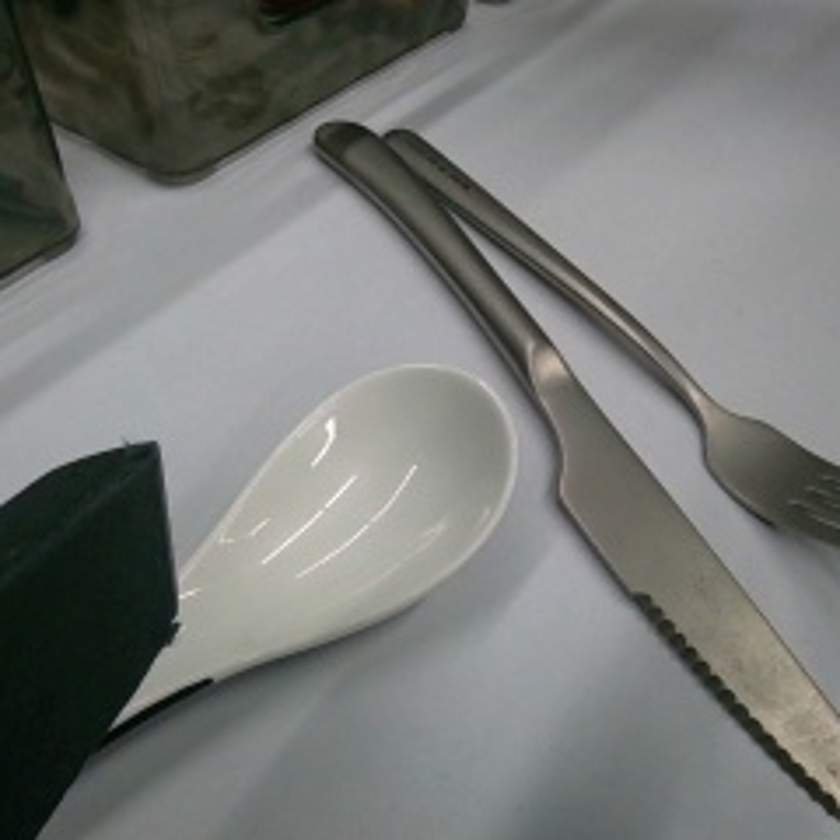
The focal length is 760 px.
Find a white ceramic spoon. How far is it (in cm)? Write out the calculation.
Location: (344, 488)
Edge pixels: (129, 717), (492, 394)
Apparent span = √((492 - 129)² + (717 - 394)²) = 486 px
Real span ≈ 8.0 cm
Depth = focal length · real span / apparent span = 760 · 8.0 / 486 = 12.5 cm
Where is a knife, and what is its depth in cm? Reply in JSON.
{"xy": [677, 540], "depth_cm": 14.9}
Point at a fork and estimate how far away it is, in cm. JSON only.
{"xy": [761, 463], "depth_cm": 16.4}
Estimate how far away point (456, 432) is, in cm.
14.0
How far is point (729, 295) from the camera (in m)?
0.203
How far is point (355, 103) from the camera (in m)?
0.242
